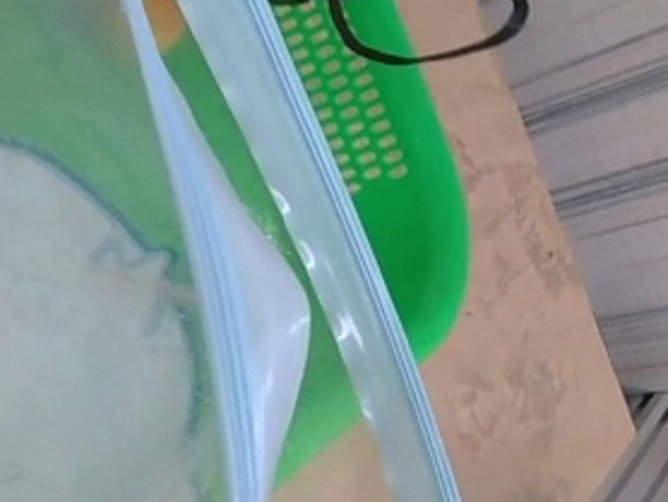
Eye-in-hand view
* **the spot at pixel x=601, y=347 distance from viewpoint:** 0.732 metres.
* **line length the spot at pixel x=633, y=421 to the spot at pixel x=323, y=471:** 0.392 metres.
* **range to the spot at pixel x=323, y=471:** 0.460 metres.
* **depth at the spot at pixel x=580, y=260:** 0.808 metres.
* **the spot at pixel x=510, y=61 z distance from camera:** 0.786 metres.
